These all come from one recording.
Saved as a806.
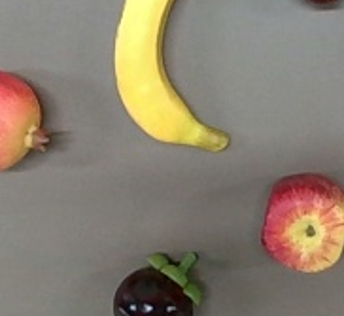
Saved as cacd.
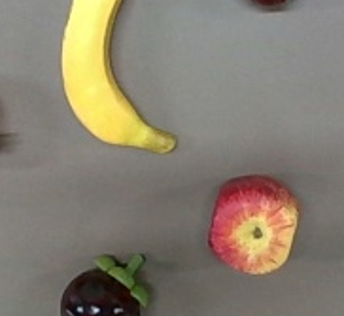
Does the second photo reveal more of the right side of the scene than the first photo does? Yes.
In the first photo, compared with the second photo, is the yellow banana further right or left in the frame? Right.
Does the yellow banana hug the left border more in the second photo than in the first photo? Yes.
